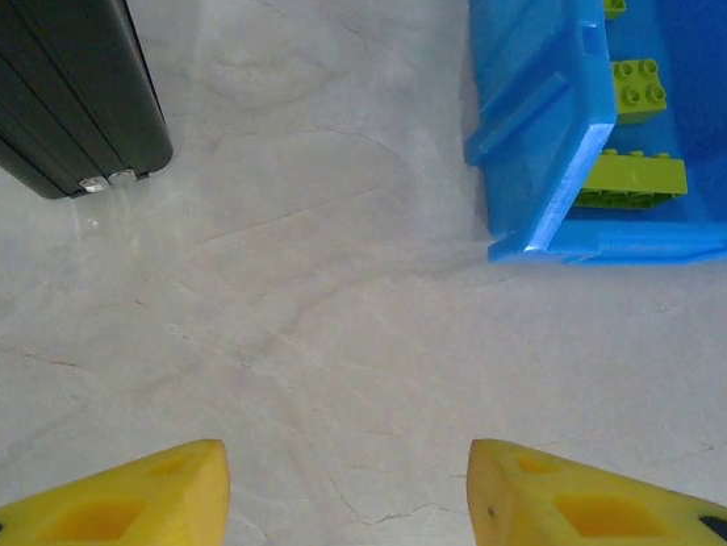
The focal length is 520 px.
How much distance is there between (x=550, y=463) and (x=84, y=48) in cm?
15.5

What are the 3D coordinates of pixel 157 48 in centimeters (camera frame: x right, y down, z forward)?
(-10.9, -11.9, 26.7)

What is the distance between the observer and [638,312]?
0.30 meters

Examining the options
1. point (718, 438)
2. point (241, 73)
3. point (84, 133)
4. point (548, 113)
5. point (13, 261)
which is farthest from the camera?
point (718, 438)

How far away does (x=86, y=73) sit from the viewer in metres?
0.15

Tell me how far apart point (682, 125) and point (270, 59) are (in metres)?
0.25

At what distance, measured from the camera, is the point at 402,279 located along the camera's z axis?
274 mm

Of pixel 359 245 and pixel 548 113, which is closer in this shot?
pixel 548 113

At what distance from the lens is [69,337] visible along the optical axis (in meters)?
0.24

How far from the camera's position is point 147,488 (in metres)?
0.07

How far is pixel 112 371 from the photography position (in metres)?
0.24

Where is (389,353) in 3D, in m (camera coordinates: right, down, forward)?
(0.013, 0.041, 0.267)

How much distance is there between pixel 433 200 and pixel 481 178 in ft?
0.11

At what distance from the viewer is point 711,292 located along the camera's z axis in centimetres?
31.2

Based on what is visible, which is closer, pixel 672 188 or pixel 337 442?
pixel 337 442

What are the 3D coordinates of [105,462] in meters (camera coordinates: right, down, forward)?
(-0.118, 0.087, 0.231)

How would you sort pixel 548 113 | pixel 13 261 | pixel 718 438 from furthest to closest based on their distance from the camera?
pixel 718 438
pixel 13 261
pixel 548 113

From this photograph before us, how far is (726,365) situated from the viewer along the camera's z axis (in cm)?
30.6

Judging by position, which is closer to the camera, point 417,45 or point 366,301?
point 366,301

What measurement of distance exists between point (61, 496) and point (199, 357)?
18.4 centimetres

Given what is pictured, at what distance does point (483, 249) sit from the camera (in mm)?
287

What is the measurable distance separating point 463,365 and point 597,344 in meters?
0.08

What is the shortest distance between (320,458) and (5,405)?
0.481ft
